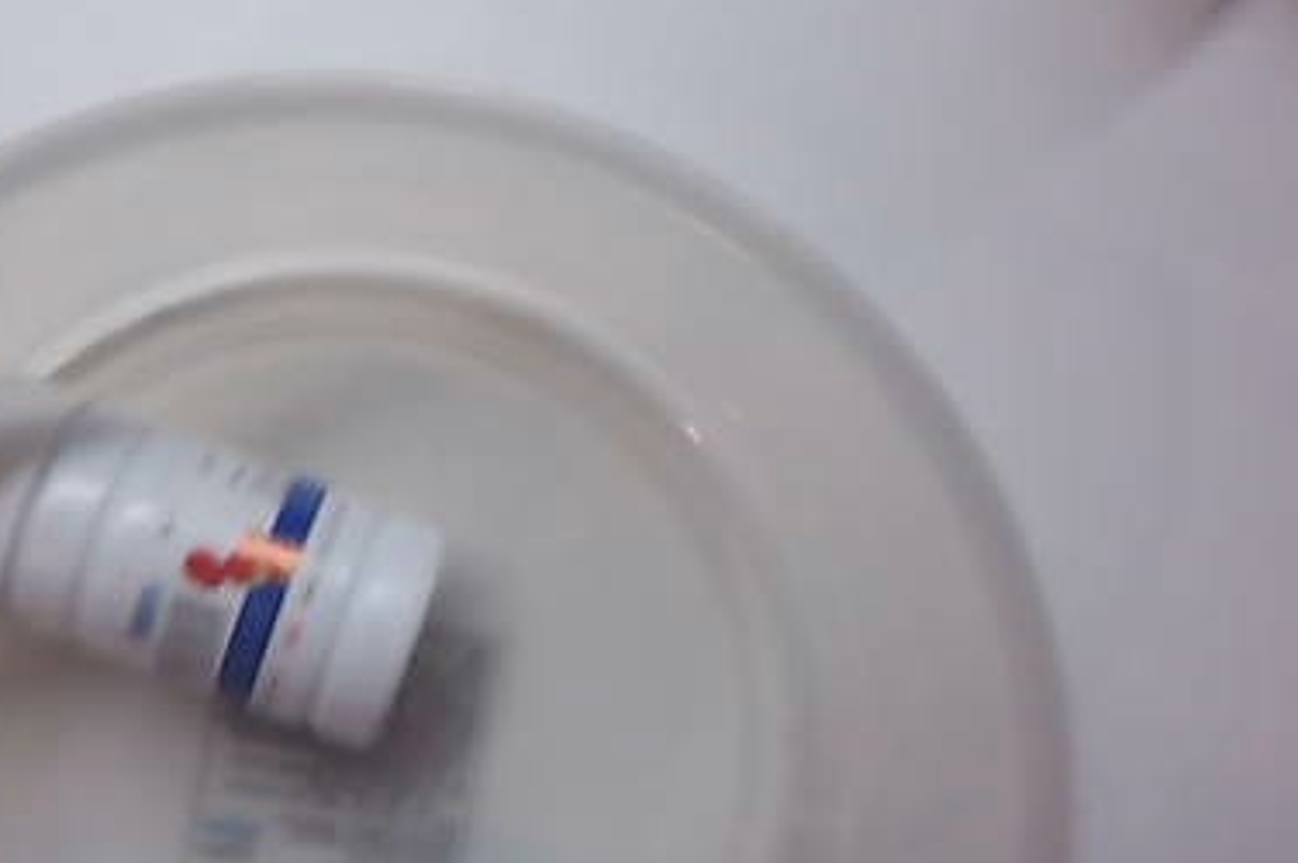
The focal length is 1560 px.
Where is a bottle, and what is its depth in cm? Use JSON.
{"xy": [208, 567], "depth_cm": 19.4}
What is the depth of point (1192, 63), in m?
0.239
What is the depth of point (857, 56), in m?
0.237
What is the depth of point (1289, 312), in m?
0.239
